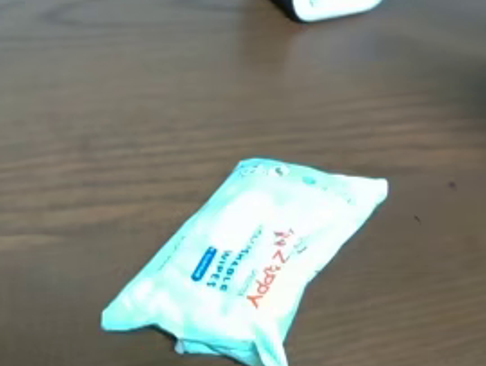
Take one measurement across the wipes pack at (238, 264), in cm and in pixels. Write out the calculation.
Real span ≈ 10.4 cm
Edge pixels: (190, 351), (294, 164)
Apparent span = √((294 − 190)² + (351 − 164)²) = 214 px
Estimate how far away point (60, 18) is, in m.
0.470
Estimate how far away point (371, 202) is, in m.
0.274
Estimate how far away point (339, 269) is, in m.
0.284
